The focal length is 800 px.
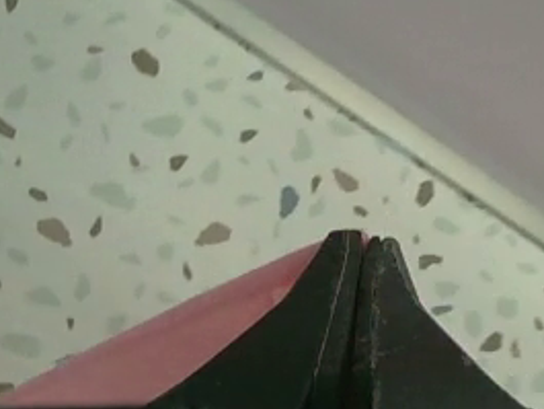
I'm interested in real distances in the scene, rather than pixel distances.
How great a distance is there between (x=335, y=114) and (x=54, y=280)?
20.4 cm

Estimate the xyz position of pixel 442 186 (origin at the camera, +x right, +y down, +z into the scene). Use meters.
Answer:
(0.121, -0.013, 0.562)

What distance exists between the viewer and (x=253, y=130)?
1.709 ft

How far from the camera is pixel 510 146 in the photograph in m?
0.547

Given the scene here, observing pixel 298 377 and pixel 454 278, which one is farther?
pixel 454 278

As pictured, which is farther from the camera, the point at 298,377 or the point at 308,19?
the point at 308,19

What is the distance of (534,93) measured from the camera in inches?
18.92

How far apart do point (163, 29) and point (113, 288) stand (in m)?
0.161

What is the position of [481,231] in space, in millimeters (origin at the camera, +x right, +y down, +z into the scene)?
(151, 19, 567)

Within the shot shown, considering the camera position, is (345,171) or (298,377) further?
(345,171)

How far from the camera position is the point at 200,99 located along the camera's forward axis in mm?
513

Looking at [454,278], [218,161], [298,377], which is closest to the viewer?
[298,377]

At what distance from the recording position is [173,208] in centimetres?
49.5

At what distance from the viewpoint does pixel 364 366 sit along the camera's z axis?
0.290 feet

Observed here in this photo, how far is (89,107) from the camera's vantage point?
0.489 m

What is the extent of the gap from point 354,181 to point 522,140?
0.392 ft

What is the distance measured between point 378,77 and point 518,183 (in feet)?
0.441

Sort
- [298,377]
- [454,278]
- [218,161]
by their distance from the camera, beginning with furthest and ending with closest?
[454,278], [218,161], [298,377]

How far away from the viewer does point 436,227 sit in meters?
0.554

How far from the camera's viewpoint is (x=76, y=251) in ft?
1.550

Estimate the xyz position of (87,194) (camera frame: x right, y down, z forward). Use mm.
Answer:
(-103, -7, 480)

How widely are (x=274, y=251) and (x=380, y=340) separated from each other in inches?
16.39
